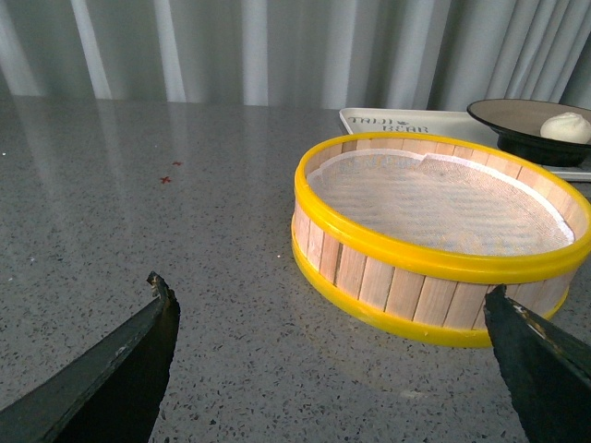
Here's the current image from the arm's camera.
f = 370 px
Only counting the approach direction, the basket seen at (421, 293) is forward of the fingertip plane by 9.1cm.
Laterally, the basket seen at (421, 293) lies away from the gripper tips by 6.6cm right.
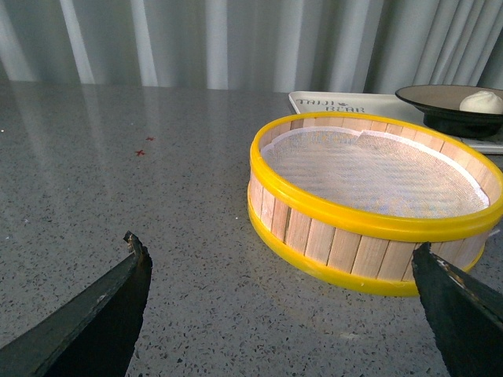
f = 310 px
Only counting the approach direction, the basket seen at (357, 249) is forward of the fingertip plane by 9.0cm.
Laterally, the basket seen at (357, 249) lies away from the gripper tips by 6.4cm right.
